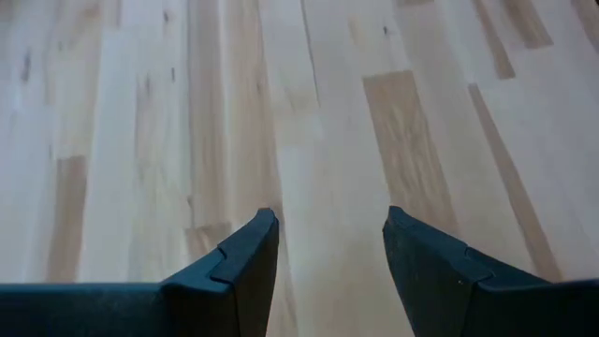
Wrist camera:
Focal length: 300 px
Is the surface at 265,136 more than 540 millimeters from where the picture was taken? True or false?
false
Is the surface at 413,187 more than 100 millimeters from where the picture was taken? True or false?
true
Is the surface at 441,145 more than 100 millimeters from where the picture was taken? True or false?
true
